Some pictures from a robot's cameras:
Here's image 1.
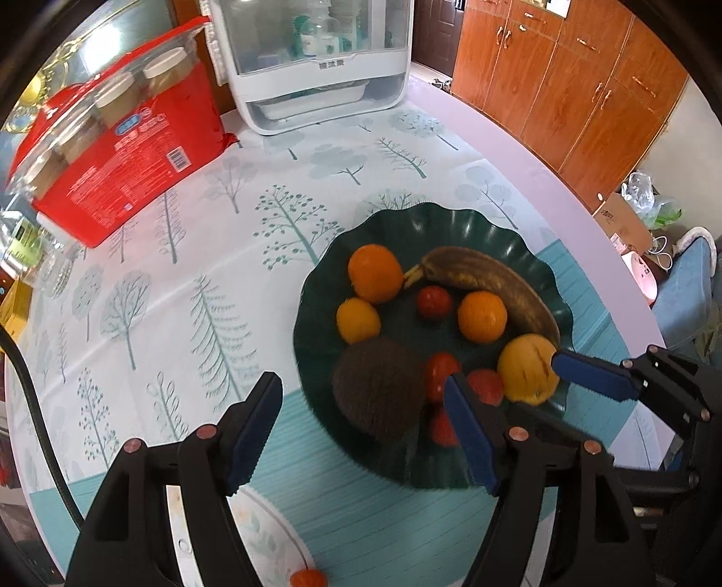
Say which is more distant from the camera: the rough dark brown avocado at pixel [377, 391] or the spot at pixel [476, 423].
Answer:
rough dark brown avocado at pixel [377, 391]
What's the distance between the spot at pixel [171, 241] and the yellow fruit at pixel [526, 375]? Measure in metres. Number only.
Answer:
0.38
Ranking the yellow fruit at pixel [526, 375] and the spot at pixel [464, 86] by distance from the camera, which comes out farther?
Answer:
spot at pixel [464, 86]
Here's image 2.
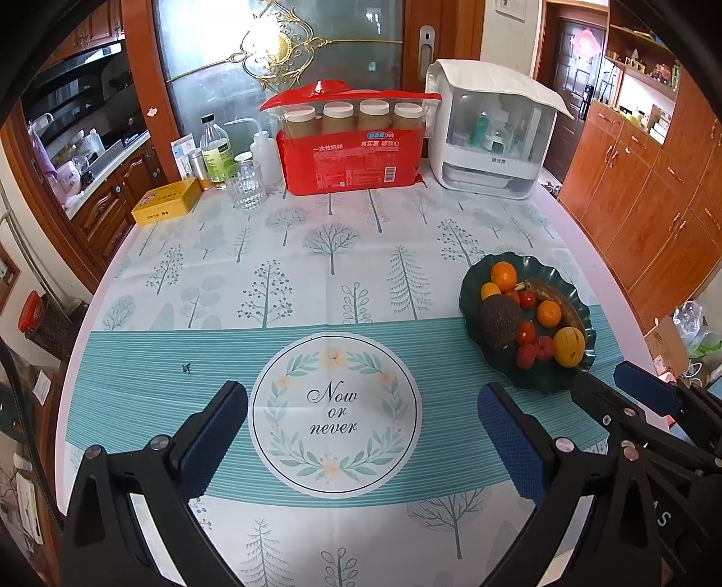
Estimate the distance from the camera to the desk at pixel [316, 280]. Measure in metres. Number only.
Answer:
0.41
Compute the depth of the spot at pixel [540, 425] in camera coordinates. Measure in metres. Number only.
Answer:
0.07
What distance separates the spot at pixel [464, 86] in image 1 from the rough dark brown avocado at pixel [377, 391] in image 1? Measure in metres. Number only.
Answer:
2.20
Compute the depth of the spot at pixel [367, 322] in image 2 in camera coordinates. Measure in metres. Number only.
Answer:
0.37
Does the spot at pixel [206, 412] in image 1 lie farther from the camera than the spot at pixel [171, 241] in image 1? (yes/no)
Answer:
No.
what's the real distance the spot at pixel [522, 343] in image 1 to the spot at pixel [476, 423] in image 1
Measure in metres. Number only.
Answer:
0.13
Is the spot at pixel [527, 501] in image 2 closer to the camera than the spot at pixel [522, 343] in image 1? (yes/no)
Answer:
No.
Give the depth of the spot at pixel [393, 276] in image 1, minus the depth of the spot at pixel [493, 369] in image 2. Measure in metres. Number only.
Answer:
-0.10
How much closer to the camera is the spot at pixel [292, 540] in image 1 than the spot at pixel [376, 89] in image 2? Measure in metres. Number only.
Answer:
0.38
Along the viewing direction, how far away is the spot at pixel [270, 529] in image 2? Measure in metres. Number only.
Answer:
0.22
